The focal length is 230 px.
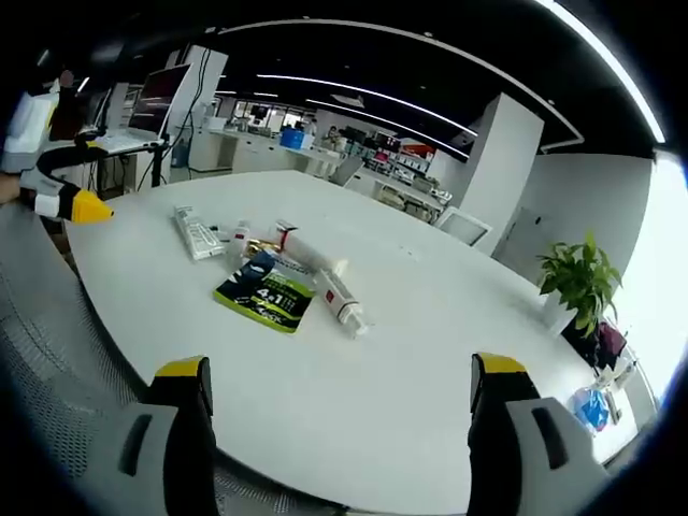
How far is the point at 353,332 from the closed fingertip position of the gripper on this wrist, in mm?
154

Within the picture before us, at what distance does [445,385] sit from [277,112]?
6219mm

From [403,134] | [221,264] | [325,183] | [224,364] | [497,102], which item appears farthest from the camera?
[403,134]

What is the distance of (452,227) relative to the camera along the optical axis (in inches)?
46.06

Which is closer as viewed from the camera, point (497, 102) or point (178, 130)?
point (497, 102)

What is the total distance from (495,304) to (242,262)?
24.55 inches

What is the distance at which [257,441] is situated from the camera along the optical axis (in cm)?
12.8

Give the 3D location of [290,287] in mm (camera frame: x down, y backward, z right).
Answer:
(43, -314, -72)

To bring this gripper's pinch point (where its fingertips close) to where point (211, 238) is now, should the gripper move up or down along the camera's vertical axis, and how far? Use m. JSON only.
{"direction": "up", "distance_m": 0.087}

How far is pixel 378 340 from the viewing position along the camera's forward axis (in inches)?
11.28

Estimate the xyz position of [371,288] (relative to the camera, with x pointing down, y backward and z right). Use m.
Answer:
(0.055, -0.394, 0.053)

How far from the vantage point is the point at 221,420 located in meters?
0.13

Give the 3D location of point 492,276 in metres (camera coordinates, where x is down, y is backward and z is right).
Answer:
(0.076, -0.738, 0.590)

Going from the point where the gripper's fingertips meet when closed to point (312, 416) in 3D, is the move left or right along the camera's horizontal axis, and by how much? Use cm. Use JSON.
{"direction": "left", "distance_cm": 3.7}

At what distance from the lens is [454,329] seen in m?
0.36

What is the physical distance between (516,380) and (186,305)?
301 millimetres

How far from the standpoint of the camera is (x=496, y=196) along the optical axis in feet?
7.00

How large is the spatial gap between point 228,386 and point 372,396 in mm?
144

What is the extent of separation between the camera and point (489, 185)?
2115mm

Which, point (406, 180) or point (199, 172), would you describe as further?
point (406, 180)

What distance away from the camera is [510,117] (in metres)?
1.68

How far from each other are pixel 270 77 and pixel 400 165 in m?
3.88

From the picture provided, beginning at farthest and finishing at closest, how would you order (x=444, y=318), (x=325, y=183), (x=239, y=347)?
(x=325, y=183) > (x=444, y=318) > (x=239, y=347)

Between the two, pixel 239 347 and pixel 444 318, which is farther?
pixel 444 318

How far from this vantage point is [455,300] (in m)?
0.46

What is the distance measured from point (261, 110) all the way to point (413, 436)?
247.56 inches

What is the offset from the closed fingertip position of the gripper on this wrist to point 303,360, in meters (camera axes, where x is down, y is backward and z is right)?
(0.055, -0.094, -0.051)
